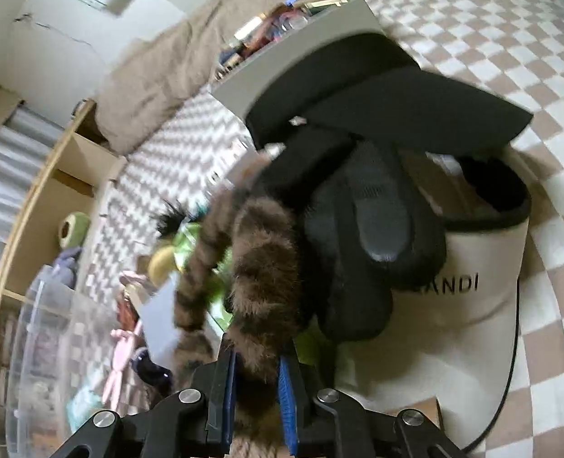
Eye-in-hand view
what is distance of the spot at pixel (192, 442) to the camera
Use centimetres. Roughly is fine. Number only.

6

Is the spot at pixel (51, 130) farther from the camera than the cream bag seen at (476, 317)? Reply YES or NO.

YES.

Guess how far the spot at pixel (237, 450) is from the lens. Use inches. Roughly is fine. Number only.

5

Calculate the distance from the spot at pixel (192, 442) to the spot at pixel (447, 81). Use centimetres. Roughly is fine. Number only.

23

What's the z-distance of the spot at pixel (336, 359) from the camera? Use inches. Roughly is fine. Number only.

7

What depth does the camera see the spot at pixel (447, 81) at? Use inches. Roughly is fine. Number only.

6

